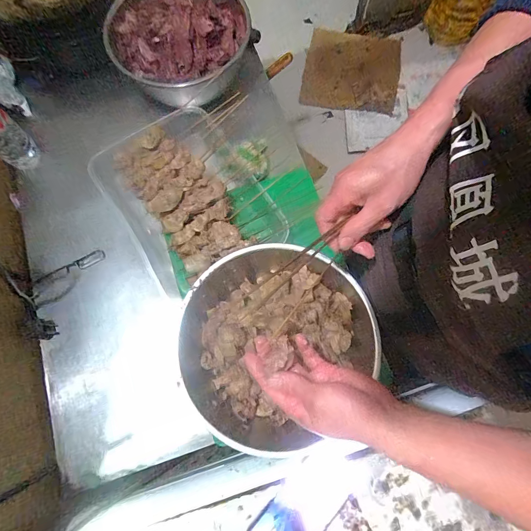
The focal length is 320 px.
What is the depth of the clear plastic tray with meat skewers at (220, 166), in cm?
64.7
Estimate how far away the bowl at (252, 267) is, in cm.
52.3
